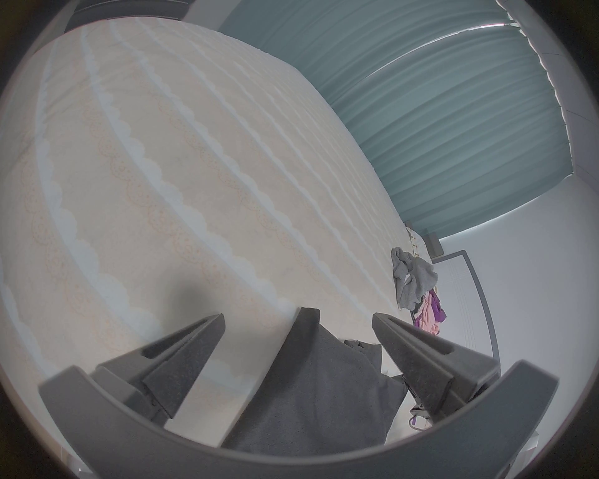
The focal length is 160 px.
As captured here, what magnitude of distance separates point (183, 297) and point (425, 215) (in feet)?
6.191

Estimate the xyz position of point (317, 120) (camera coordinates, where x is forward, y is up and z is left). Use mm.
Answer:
(468, 403, -63)

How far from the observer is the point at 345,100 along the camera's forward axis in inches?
41.37

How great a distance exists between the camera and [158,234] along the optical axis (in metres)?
0.091

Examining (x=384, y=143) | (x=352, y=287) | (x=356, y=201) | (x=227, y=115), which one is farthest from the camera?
(x=384, y=143)

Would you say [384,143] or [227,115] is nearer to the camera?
[227,115]

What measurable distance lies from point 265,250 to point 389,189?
1590 mm

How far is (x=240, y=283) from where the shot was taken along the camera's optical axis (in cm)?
12.6

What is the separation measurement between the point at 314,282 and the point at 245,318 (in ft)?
0.309

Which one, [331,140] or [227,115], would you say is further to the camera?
[331,140]

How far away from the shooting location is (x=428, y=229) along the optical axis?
144.9 centimetres

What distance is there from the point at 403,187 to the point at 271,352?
65.29 inches

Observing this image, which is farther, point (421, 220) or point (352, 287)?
point (421, 220)

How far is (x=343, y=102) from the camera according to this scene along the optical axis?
1064 mm

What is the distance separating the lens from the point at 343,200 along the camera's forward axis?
0.344m

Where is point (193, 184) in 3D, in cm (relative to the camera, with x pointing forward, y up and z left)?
(12.1, 4.8, 9.1)

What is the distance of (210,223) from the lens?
0.404ft

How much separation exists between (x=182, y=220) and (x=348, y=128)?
1.524m

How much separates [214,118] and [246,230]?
15.3cm

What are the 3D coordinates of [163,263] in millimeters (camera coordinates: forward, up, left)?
(89, -15, 91)

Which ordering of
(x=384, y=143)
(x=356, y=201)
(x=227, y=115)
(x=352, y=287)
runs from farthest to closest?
(x=384, y=143), (x=356, y=201), (x=352, y=287), (x=227, y=115)

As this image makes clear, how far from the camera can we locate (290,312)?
151 millimetres

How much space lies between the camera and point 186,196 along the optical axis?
11.4 centimetres
